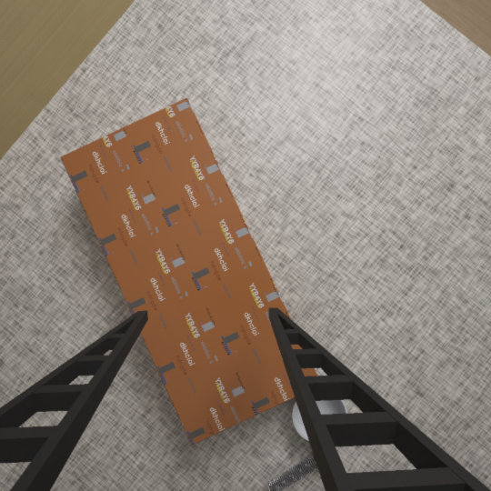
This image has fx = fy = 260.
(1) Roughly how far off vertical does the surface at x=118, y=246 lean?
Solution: 90 deg.
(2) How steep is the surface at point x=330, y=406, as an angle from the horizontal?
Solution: 0 deg.
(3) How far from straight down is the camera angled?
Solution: 1 deg.
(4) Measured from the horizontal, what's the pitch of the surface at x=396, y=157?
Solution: 0 deg.
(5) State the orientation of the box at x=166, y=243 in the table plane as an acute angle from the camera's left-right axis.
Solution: 65 deg.
